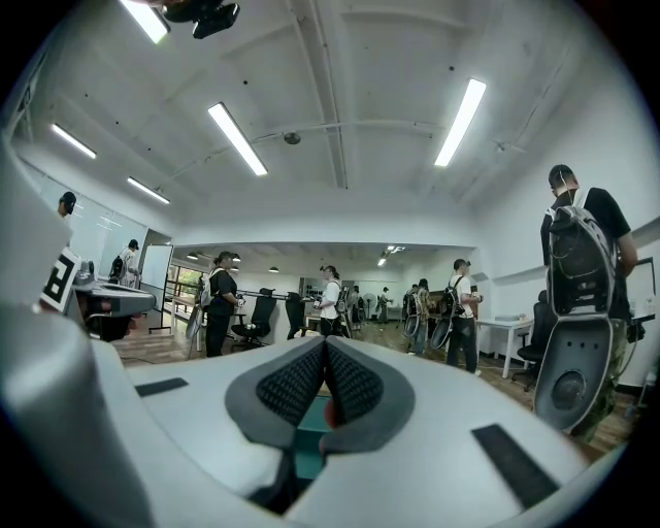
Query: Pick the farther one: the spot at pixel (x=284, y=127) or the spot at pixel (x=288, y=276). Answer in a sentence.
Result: It's the spot at pixel (x=288, y=276).
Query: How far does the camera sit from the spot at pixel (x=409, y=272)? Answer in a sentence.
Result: Its depth is about 5.15 m.
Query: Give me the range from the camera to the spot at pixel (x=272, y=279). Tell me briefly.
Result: Roughly 5.59 m from the viewpoint.
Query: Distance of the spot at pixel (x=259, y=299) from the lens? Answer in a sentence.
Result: It's about 2.65 m away.
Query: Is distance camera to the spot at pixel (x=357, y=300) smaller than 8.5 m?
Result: Yes
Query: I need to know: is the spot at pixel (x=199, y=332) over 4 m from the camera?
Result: No
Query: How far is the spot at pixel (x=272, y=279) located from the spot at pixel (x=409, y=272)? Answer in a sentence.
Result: That's roughly 4.99 m.
